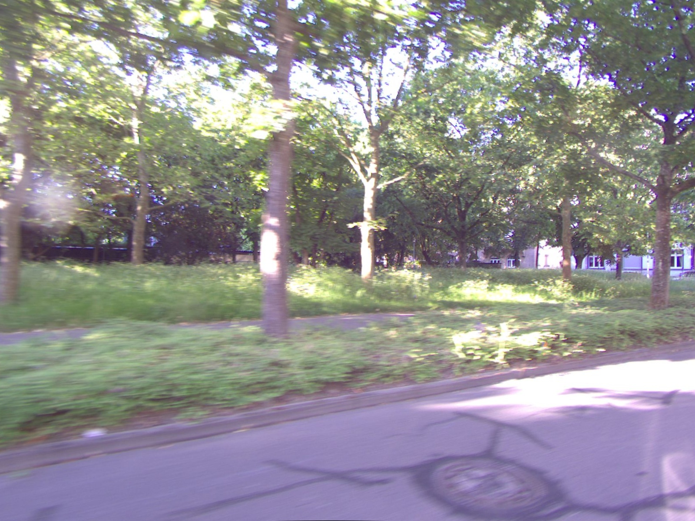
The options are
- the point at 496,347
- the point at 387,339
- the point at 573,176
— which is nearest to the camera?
the point at 496,347

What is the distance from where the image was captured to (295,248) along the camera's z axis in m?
17.1

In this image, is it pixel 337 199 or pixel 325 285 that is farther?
pixel 337 199

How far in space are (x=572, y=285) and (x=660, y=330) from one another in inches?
292

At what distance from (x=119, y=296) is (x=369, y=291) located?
287 inches

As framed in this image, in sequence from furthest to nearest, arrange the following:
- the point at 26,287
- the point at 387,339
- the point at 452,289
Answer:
the point at 452,289 → the point at 26,287 → the point at 387,339

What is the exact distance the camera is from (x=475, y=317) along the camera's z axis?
7859 millimetres

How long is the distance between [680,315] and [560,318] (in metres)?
4.33

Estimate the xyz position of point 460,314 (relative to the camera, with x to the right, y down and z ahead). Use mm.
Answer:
(2161, 1004, 8270)

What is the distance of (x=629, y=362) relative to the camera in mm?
7348

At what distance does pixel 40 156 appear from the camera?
1649 centimetres

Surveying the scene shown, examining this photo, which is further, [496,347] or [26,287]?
[26,287]

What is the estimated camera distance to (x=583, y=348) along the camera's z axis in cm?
774

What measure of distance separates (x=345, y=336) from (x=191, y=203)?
20.2 metres

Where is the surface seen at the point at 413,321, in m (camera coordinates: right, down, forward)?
(1.13, 1.01, 7.38)

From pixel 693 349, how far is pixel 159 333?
32.9 feet

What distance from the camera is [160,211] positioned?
23441 mm

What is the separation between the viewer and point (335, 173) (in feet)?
61.7

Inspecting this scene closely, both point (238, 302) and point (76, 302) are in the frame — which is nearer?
point (76, 302)

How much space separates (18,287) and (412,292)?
35.6ft

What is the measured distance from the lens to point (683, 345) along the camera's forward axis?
9158 millimetres

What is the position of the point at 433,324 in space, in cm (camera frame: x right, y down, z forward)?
(149, 107, 745)

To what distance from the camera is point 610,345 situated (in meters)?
8.26
